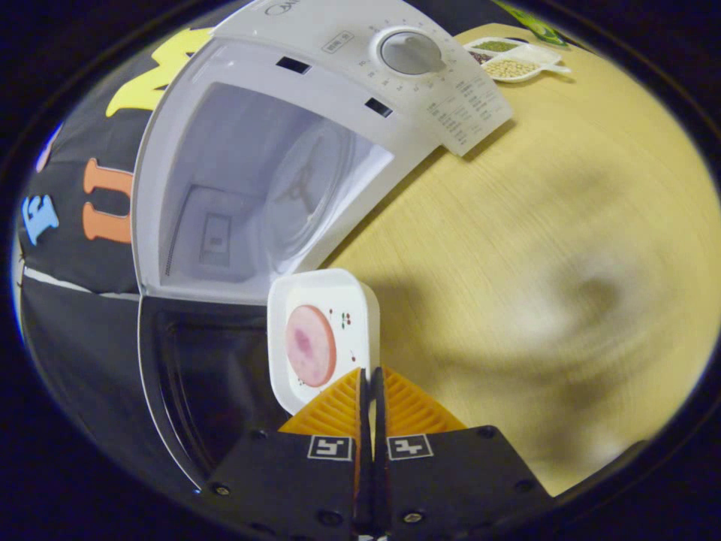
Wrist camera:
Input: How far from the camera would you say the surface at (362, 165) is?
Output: 22.9 cm
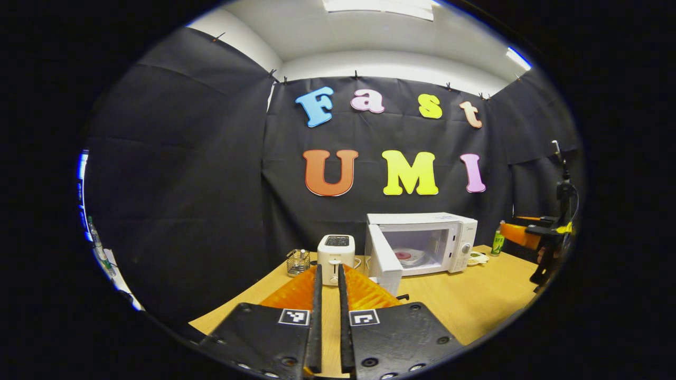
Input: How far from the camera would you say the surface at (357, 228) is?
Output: 88.5 cm
